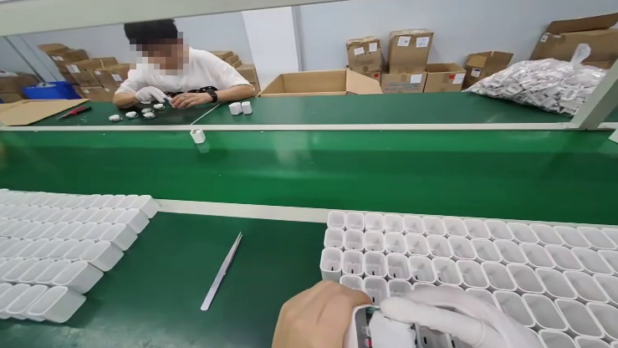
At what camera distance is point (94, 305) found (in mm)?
379

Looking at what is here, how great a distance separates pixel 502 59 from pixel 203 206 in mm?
3645

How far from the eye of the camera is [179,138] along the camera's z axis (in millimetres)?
1232

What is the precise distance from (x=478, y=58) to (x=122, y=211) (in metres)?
3.76

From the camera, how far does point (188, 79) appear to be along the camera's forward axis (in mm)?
1132

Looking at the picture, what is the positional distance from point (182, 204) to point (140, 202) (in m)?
0.08

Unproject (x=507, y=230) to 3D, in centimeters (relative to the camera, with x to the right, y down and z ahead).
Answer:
(28.2, 10.6, 39.3)

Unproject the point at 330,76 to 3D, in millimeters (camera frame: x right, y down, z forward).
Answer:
(114, -709, 1460)

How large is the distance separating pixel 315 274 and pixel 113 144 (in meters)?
1.25

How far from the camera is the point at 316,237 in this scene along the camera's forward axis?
1.473 feet

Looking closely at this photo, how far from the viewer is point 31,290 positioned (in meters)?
0.36

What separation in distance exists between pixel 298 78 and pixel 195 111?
65.2 centimetres

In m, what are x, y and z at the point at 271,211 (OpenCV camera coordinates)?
(-0.063, 0.082, 0.438)

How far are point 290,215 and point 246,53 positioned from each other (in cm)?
355.9

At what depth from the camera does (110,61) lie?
3.85m

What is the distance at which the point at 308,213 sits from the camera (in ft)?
1.43

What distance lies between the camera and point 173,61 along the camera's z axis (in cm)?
98.4

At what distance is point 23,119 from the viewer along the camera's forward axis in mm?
1218
